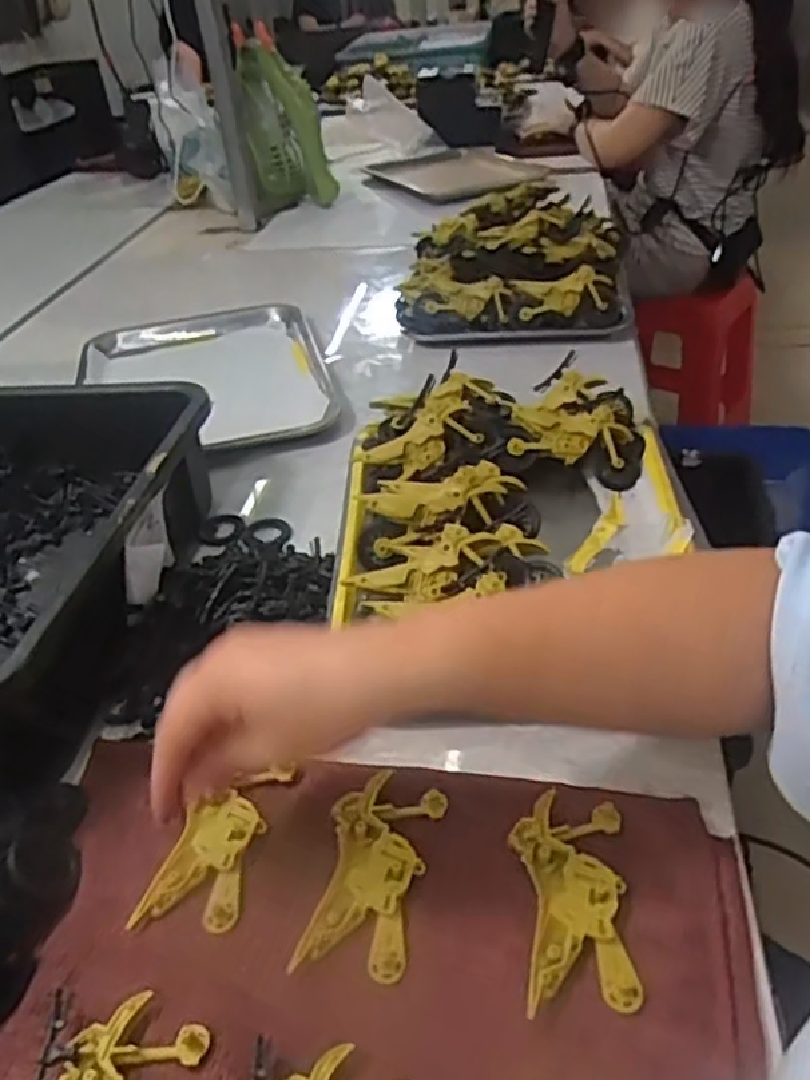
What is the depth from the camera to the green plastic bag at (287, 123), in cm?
139.6
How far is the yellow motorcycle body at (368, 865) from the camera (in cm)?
39.3
